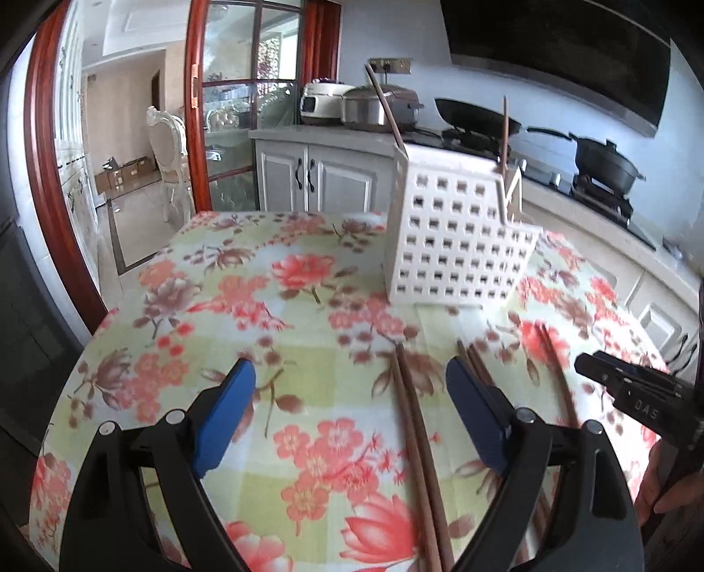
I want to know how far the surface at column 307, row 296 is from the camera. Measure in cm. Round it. 28 centimeters
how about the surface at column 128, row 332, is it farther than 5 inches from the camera Yep
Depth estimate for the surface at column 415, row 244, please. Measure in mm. 230 millimeters
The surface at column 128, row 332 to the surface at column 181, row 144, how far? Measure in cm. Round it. 210 centimeters
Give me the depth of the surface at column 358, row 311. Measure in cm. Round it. 27 centimeters
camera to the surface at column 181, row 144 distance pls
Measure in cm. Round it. 158 centimeters
